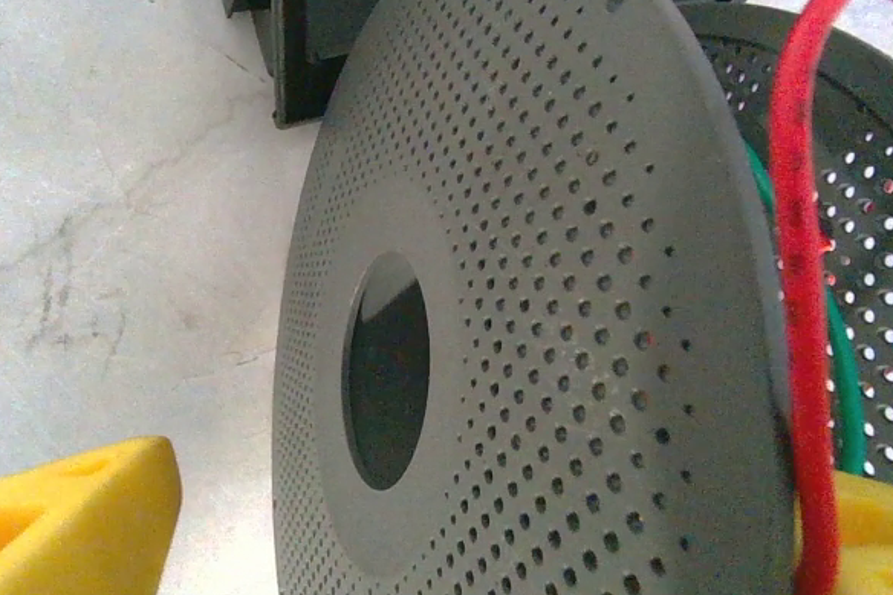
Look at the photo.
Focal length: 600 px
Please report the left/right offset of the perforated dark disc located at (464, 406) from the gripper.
right 0.010m
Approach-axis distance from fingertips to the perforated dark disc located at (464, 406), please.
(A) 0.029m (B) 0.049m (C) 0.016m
(C)
